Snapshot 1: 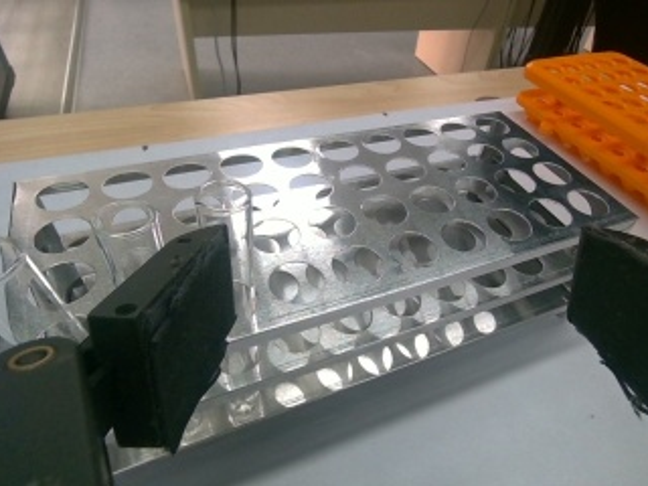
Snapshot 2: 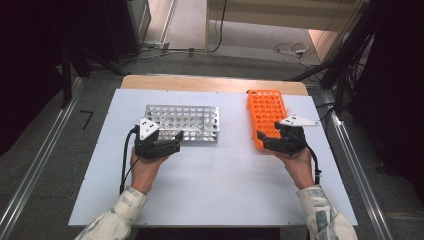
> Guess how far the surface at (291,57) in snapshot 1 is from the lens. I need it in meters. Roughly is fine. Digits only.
2.12
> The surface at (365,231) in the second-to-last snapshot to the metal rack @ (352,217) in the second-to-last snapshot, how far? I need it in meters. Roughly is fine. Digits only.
0.01
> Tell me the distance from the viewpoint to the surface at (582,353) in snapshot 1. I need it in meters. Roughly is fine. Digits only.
0.22
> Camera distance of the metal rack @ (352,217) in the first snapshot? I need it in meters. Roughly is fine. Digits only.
0.18
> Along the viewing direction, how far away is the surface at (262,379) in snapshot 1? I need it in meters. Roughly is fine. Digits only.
0.16
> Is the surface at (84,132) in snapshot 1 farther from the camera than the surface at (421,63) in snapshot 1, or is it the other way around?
surface at (421,63) in snapshot 1
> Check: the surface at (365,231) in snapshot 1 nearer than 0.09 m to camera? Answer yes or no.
no
